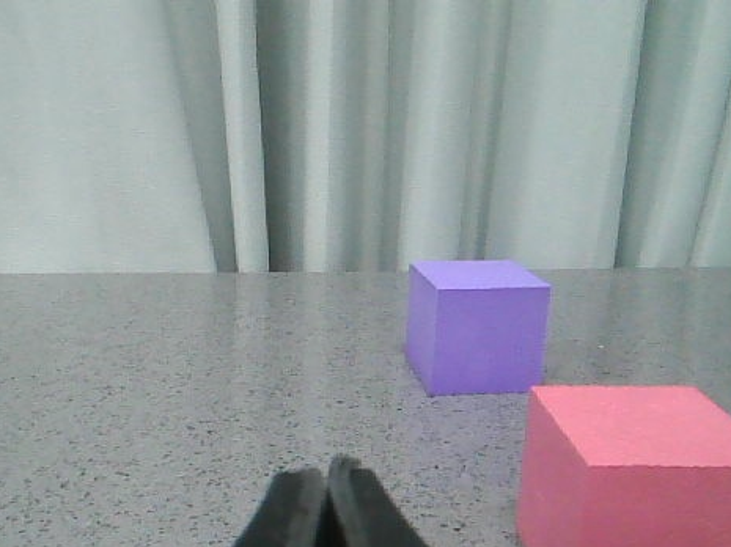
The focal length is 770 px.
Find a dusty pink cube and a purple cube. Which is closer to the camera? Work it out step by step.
Dusty pink cube: at (651, 503), depth ~ 22.6 cm
Purple cube: at (475, 313), depth ~ 39.9 cm
Depths: 22.6 < 39.9
Closer: dusty pink cube
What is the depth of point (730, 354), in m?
0.48
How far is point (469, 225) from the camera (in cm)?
70.2
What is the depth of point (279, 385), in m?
0.42
